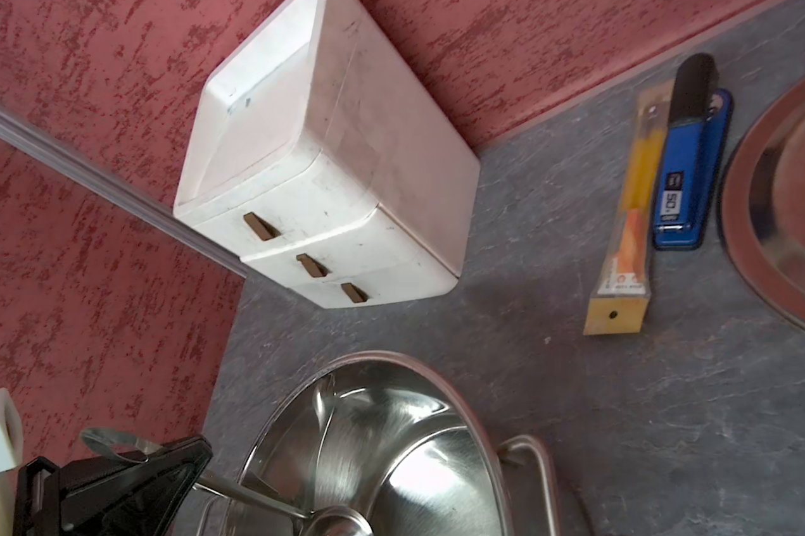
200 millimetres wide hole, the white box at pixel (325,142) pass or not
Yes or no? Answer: no
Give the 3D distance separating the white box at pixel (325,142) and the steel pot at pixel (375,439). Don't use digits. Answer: two hundred sixty-nine millimetres
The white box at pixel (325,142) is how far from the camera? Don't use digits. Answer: three hundred seventy-three millimetres
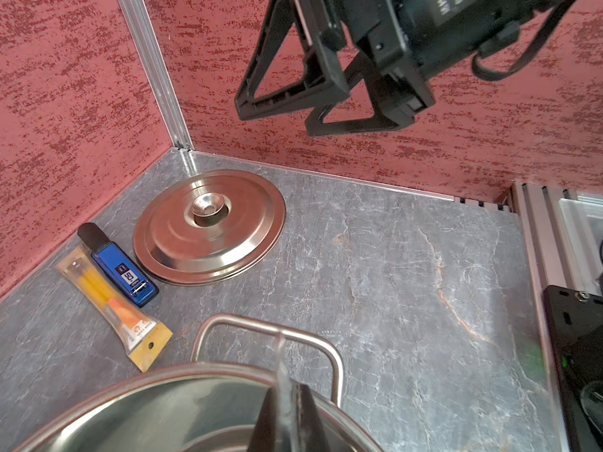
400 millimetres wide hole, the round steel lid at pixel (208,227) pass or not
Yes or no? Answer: yes
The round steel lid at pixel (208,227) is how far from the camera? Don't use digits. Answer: four hundred seventy-two millimetres
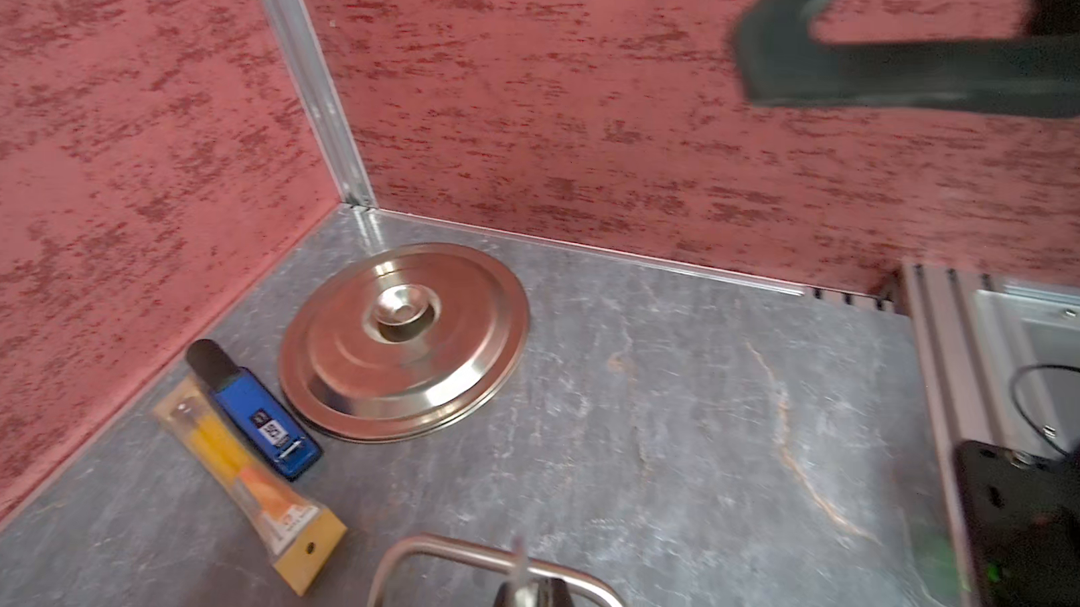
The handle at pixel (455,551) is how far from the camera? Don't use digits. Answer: one hundred sixty-nine millimetres
